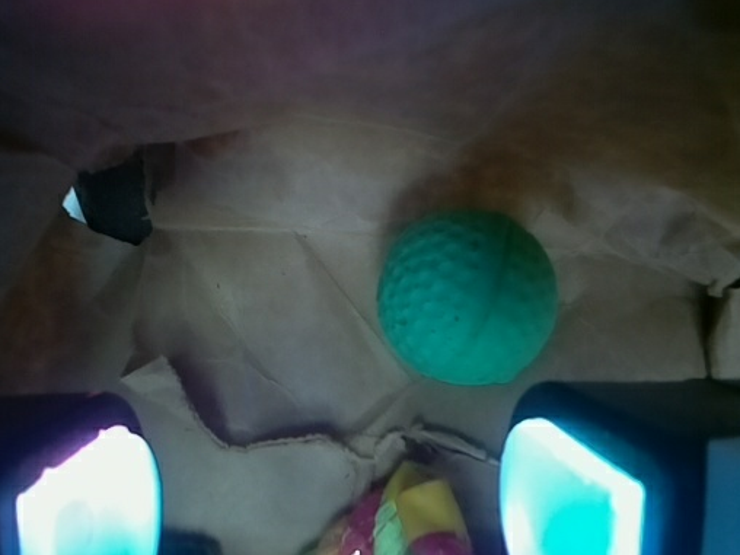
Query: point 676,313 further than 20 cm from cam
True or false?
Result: false
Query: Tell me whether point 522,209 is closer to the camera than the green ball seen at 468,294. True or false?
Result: false
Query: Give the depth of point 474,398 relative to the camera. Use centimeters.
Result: About 13 cm from the camera.
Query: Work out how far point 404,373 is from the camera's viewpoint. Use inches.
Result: Roughly 5 in.
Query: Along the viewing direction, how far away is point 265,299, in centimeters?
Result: I'd say 13 cm.
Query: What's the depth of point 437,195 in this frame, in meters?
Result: Estimated at 0.13 m.
